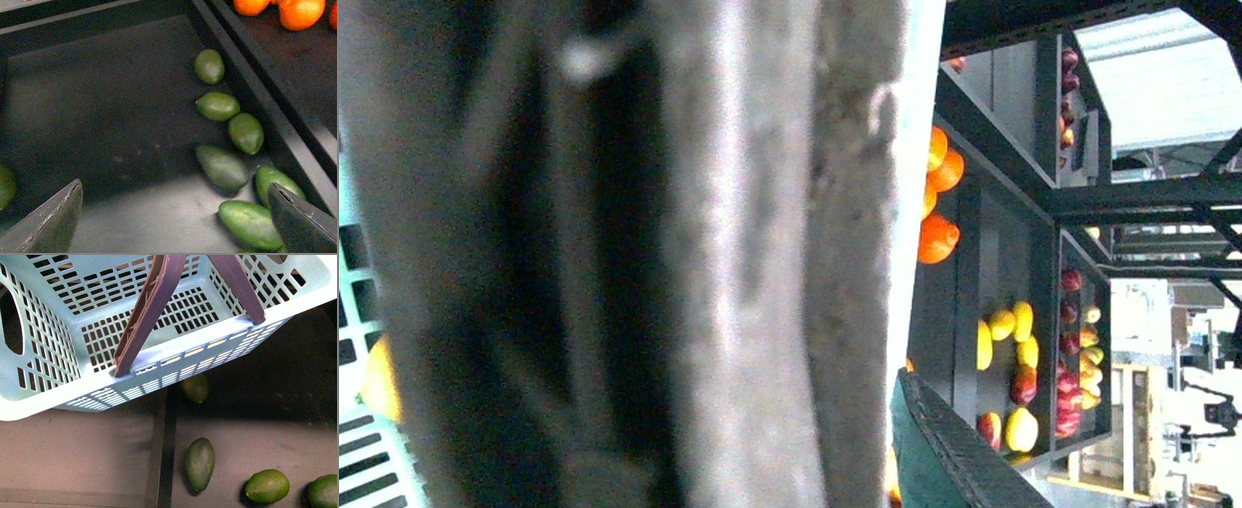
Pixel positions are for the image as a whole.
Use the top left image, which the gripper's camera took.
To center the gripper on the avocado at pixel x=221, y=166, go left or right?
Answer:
Right.
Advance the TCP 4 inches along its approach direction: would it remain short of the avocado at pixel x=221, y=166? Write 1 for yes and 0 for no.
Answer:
1
